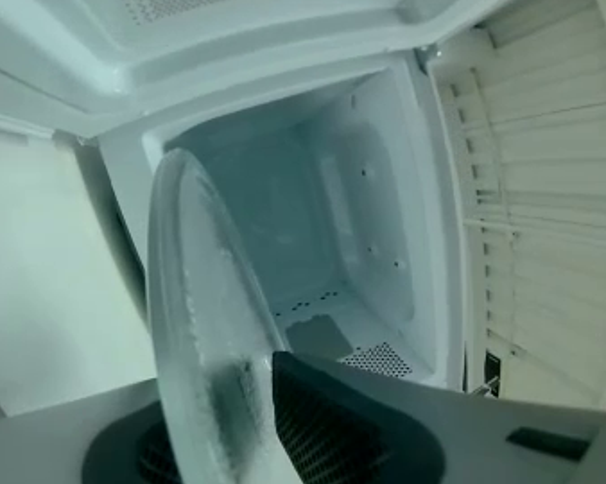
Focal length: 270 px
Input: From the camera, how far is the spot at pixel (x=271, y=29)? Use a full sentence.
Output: From the lens, the spot at pixel (x=271, y=29) is about 0.105 meters away.
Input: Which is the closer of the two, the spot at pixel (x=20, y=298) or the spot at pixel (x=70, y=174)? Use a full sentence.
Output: Weighing the spot at pixel (x=20, y=298) against the spot at pixel (x=70, y=174) for camera distance, the nearer is the spot at pixel (x=20, y=298).
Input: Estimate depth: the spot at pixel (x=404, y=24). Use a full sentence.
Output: The camera is separated from the spot at pixel (x=404, y=24) by 0.121 meters.
